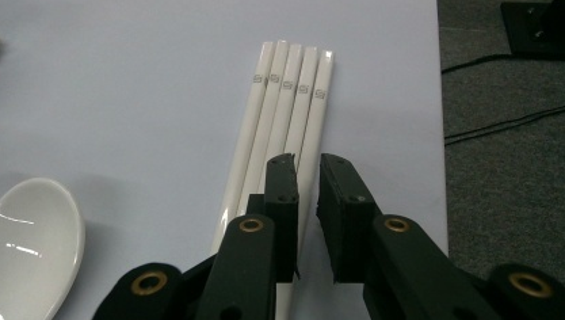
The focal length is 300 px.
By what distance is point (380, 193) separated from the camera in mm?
120

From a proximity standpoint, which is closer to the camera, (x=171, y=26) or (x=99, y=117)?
(x=99, y=117)

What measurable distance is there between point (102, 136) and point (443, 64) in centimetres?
111.3

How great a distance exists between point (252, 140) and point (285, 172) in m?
0.050

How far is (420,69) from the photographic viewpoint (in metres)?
0.152

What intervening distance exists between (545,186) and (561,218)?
0.286 ft

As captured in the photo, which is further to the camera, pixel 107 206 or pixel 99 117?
pixel 99 117

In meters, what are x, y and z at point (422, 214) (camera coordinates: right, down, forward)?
(0.054, 0.021, 0.114)

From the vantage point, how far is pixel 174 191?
130mm

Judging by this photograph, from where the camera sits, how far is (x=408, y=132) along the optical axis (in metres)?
0.134

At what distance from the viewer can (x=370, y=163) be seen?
0.419ft

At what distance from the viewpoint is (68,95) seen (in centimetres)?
16.9

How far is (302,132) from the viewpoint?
13.2cm

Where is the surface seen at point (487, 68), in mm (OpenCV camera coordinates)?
(679, -304, 971)

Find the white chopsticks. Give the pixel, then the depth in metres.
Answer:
(283, 121), 0.135 metres

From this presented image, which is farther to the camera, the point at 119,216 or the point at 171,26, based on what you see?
the point at 171,26

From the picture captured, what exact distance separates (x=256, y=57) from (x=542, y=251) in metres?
0.854

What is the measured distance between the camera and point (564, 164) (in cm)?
78.3
